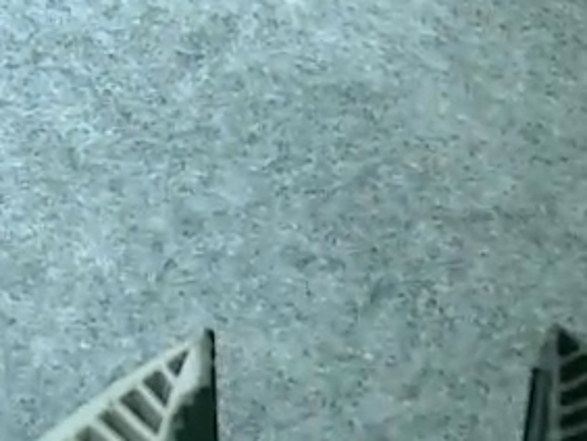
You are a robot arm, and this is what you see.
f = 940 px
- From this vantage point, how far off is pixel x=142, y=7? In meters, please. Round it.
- About 0.25 meters
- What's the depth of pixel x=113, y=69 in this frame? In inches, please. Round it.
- About 9 inches
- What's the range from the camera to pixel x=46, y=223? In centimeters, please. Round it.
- About 21 centimeters
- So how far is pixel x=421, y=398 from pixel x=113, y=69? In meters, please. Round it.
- About 0.11 meters
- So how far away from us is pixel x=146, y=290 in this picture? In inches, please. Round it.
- About 8 inches
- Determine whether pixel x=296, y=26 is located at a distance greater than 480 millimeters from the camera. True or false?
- False
